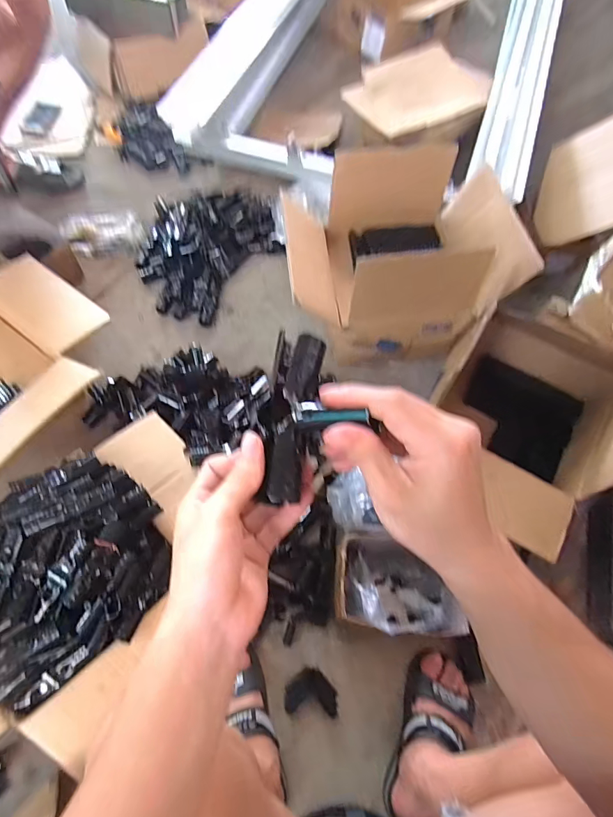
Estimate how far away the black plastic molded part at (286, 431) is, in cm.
29.0
